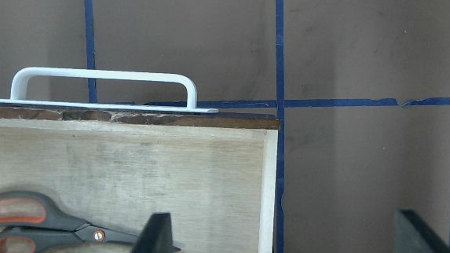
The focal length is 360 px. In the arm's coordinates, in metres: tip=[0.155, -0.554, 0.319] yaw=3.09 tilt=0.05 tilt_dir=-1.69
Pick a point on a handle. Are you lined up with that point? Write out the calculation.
Handle: pixel (23, 208)
Going straight down, the gripper lands at: (266, 143)
Offset right in the image ≈ -0.231 m
Offset up in the image ≈ -0.063 m
Image right, in the arm's axes = (cos(yaw), sin(yaw)) = (cos(3.09), sin(3.09)) = (-0.999, 0.052)
Image up, in the arm's axes = (-sin(yaw), cos(yaw)) = (-0.052, -0.999)
Move = offset right × image right + offset up × image up = -0.231 × (-0.999, 0.052) + (-0.063) × (-0.052, -0.999) = (0.234, 0.051) m
Goal = tip + move = (0.155, -0.554) + (0.234, 0.051) = (0.389, -0.503) m
Length of the move = √(0.234² + 0.051²) = 0.239 m
Lined up (within 0.02 m)? 0.239 ≥ 0.02, so no
